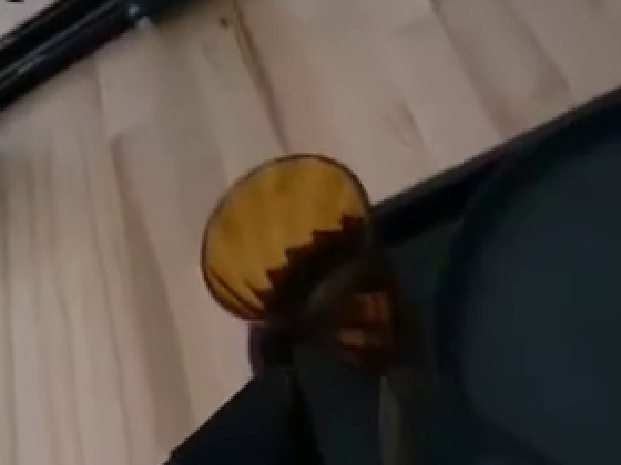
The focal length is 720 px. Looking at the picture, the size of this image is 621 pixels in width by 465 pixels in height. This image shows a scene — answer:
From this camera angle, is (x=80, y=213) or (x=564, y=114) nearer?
(x=564, y=114)

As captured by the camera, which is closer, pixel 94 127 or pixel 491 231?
pixel 491 231

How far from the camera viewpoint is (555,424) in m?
0.362

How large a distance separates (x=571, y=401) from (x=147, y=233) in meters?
0.327

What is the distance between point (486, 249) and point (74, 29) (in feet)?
1.544

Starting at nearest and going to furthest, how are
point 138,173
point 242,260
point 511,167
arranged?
point 242,260 → point 511,167 → point 138,173

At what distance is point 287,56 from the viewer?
571 millimetres

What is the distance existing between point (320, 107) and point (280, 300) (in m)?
0.229

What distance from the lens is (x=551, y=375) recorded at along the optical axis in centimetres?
37.4

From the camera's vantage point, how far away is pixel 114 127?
2.031 ft

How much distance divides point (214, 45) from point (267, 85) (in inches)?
3.15

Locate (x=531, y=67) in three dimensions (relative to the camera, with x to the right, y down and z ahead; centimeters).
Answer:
(14.1, -10.5, 47.3)

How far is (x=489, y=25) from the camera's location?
1.646 ft

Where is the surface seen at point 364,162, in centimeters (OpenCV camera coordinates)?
(3.6, -4.6, 49.2)

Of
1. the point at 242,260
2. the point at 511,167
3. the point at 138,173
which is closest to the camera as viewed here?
the point at 242,260

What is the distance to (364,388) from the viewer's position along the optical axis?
16.33 inches

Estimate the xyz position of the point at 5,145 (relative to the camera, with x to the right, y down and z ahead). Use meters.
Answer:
(-0.288, -0.082, 0.672)

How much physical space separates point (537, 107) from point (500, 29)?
7.2cm

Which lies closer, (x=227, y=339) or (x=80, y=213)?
(x=227, y=339)

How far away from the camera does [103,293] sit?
0.537m

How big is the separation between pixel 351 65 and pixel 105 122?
22.8 cm

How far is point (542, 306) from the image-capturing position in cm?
39.0

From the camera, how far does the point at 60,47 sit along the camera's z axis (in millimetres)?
682
